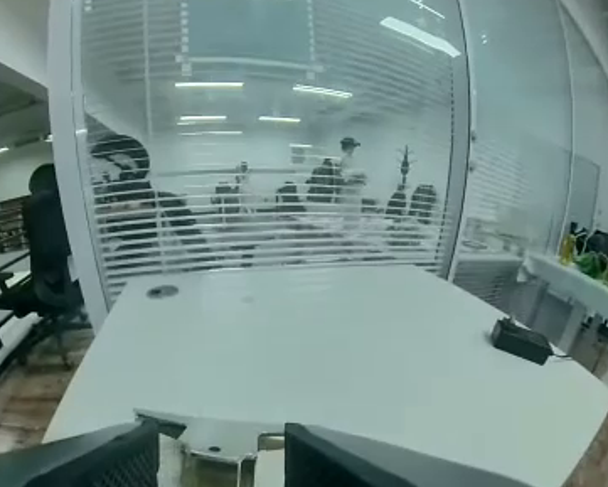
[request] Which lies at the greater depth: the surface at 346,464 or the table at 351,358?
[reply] Farther: the table at 351,358
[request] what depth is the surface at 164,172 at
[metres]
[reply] Maybe 0.517 m.
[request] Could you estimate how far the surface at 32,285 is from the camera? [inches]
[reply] Depth: 33.6 in.
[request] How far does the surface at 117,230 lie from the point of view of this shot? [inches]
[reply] About 19.1 in from the camera.
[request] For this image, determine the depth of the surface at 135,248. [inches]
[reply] It's about 20.1 in away.
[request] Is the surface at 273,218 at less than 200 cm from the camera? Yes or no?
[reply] Yes.
